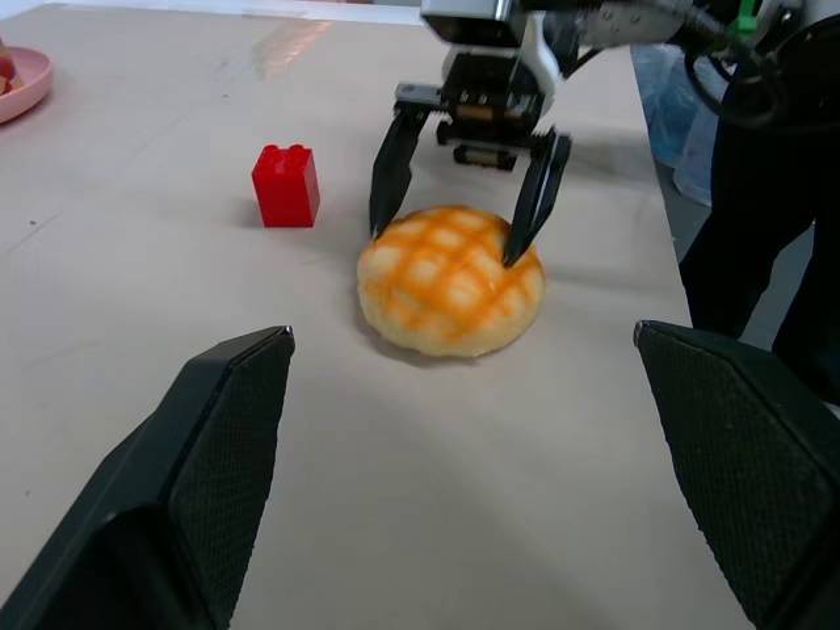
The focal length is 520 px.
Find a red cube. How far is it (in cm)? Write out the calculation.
Position in the image: (284, 177)
Edges: (286, 148), (286, 226)
Apparent size = 226 - 148 = 78 px
True size ≈ 4.6 cm
Depth = focal length * true size / apparent size = 520 * 4.6 / 78 = 30.7 cm
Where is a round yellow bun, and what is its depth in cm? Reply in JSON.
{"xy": [439, 294], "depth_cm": 22.7}
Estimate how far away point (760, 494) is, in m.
0.066
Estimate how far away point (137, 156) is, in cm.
39.1
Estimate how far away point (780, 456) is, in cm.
6.3
